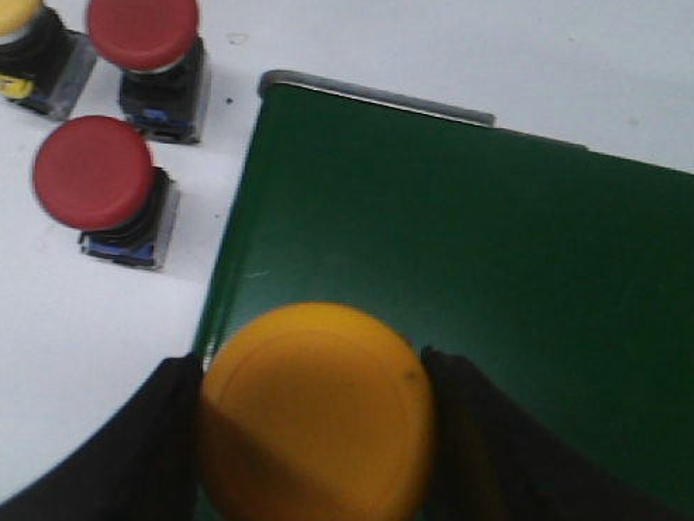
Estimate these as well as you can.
What depth would a depth sensor at the camera report for the surface at (24, 127)?
A) 297 millimetres
B) 74 millimetres
C) 148 millimetres
-> A
please estimate depth for the surface at (355, 272)
A) 160 millimetres
B) 317 millimetres
C) 225 millimetres
-> C
Is the surface at (2, 54) in excess of 100 millimetres from the lens?
A) Yes
B) No
-> A
depth of the surface at (156, 485)
A) 47 millimetres
B) 28 millimetres
C) 79 millimetres
D) 17 millimetres
-> C
I need to know: is the surface at (19, 118) nearer the camera than the surface at (155, 62) is?
A) Yes
B) No
-> B
So how far away from us is the surface at (486, 19) in this picture?
A) 326 millimetres
B) 176 millimetres
C) 52 millimetres
D) 96 millimetres
-> A
Please determine how far apart the surface at (24, 127) and the surface at (155, 62) are.
A) 102 millimetres
B) 165 millimetres
-> A
Can you measure the surface at (355, 272) to the surface at (486, 19)?
A) 166 millimetres
B) 34 millimetres
C) 76 millimetres
-> A
